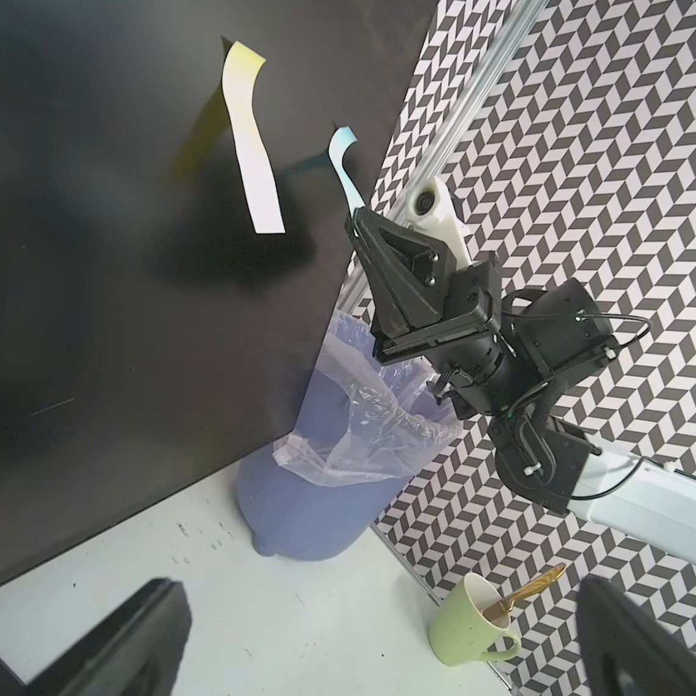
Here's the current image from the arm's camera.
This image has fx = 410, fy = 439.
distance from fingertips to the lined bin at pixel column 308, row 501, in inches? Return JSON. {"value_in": 16.7}
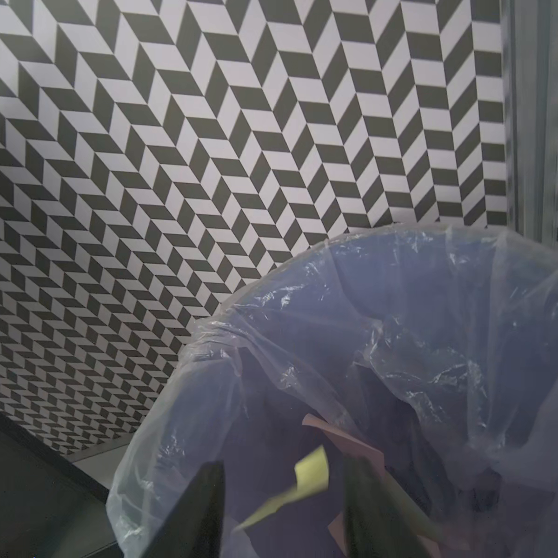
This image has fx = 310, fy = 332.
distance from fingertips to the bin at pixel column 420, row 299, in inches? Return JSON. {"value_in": 6.9}
